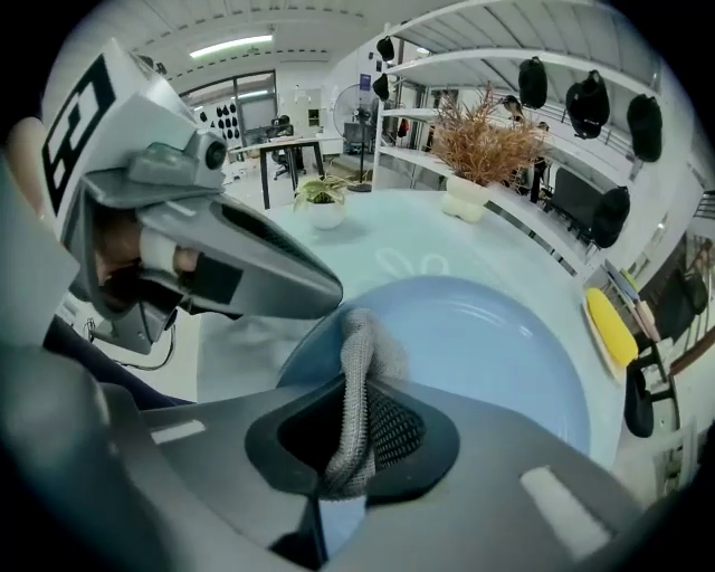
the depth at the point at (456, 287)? Its depth is about 142 mm.
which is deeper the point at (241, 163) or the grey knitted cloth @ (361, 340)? The point at (241, 163) is the farther one.
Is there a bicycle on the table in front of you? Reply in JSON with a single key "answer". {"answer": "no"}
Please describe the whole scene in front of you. A grey gripper is holding a piece of grey knitted fabric over a round blue dish on a pale table, with another similar gripper at the left. Two potted plants stand at the back of the table, one green and one with reddish-brown foliage. Behind them is a bright indoor room with white metal shelves, dark caps hanging up, a desk and a standing fan.
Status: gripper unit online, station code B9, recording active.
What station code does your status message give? The station code is B9.
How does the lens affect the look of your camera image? The wide fisheye lens bends straight lines and leaves dark, rounded corners.
